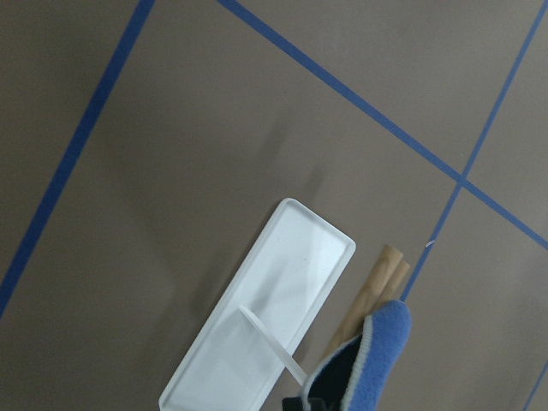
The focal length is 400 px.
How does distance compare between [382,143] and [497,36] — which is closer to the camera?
[382,143]

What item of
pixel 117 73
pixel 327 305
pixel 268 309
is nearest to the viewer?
pixel 117 73

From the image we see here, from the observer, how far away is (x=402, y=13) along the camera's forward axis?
0.41m

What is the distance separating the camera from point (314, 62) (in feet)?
1.25

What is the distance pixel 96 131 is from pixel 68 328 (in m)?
0.17

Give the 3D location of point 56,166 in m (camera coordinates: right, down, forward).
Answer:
(-0.169, -0.032, 0.307)

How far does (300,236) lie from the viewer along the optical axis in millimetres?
414

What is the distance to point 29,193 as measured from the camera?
0.996 ft

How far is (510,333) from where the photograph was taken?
2.044 ft

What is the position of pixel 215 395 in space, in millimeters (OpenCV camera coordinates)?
(-61, 194, 413)

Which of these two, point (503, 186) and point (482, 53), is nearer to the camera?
point (482, 53)

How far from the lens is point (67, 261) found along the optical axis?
325mm

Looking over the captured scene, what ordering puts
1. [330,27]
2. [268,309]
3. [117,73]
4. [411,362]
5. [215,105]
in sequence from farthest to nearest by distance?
[411,362] → [268,309] → [330,27] → [215,105] → [117,73]

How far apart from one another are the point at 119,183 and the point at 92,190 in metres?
0.02

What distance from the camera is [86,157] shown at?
31.5 centimetres

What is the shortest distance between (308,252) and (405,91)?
0.20 meters

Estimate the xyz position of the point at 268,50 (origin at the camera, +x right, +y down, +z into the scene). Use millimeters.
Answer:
(-5, -142, 359)

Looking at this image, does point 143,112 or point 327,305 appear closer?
point 143,112

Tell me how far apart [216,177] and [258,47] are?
0.12 m

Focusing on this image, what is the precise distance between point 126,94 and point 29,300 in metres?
0.18

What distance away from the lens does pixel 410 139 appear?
1.481ft

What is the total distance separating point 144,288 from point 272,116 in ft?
0.64

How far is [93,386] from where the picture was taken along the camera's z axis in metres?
0.36
